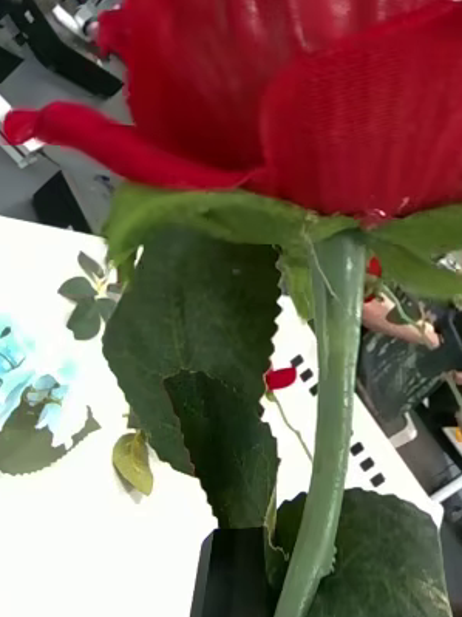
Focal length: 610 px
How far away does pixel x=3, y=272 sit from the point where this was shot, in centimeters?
59.8cm

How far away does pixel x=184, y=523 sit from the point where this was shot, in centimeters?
57.9cm

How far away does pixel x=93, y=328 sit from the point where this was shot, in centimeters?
65.1cm

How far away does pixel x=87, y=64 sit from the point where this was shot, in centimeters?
332.7cm

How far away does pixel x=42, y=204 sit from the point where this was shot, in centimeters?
229.1cm

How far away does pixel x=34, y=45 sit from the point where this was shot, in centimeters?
316.0cm

